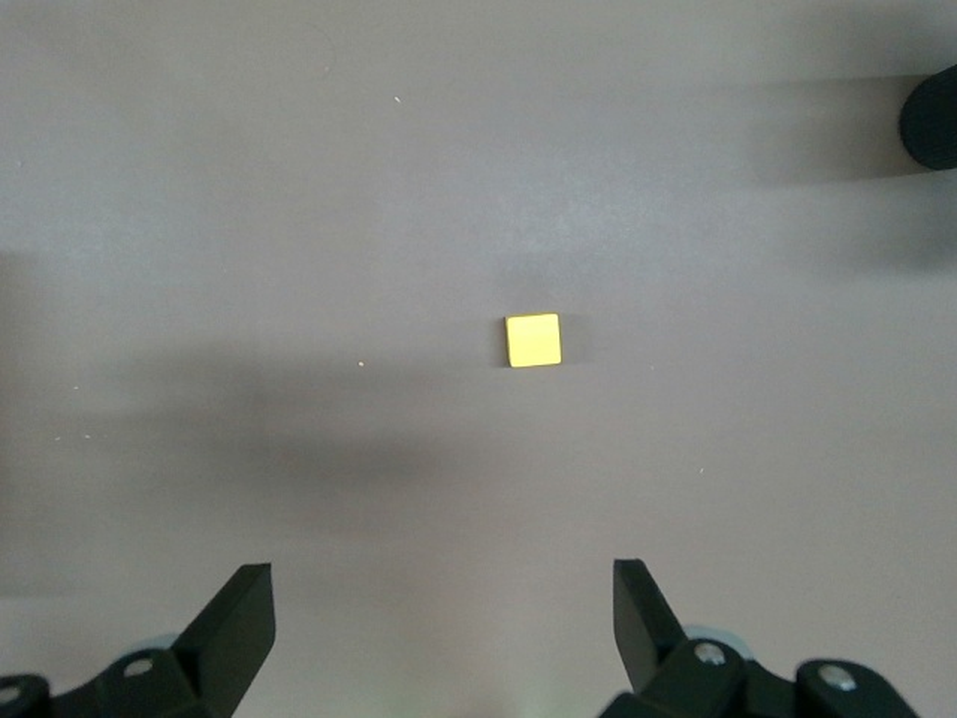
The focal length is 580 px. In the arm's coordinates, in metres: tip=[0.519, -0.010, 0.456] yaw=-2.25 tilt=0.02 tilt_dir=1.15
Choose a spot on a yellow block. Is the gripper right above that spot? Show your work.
Yellow block: at (533, 332)
Where the gripper would land: (477, 364)
Error right in the image: about 0.056 m
Error up in the image: about 0.036 m
Image right, in the arm's axes = (cos(yaw), sin(yaw)) = (cos(-2.25), sin(-2.25)) = (-0.628, -0.778)
Image up, in the arm's axes = (-sin(yaw), cos(yaw)) = (0.778, -0.628)
Move = error right * image right + error up * image up = 0.056 * (-0.628, -0.778) + 0.036 * (0.778, -0.628) = (-0.007, -0.066) m
Target = tip + move = (0.519, -0.010) + (-0.007, -0.066) = (0.512, -0.076) m
Length of the move = sqrt((-0.007)^2 + (-0.066)^2) = 0.066 m
Lined up (within 0.02 m)? 0.066 >= 0.02, so no
